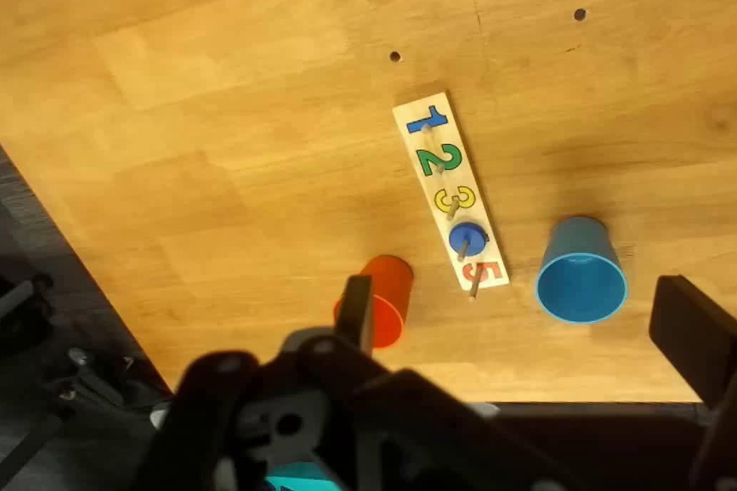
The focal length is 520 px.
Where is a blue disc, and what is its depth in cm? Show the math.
Pixel: (467, 230)
Edges: (450, 232), (485, 244)
Apparent span = sqrt((485 - 450)^2 + (244 - 232)^2) = 37 px
True span: about 3.7 cm
Depth = focal length * true span / apparent span = 520 * 3.7 / 37 = 52.0 cm
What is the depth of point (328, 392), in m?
0.101
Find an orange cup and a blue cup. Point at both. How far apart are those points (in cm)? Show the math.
Orange cup: pixel (389, 271), depth: about 55.8 cm
Blue cup: pixel (581, 282), depth: about 50.7 cm
Difference across the image: about 19.1 cm
Depth difference = 55.8 - 50.7 = 5.1 cm
Total distance = sqrt(difference across the image^2 + depth difference^2) = sqrt(19.1^2 + 5.1^2) = 19.8 cm
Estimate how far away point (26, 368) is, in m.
2.186
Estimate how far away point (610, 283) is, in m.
0.478
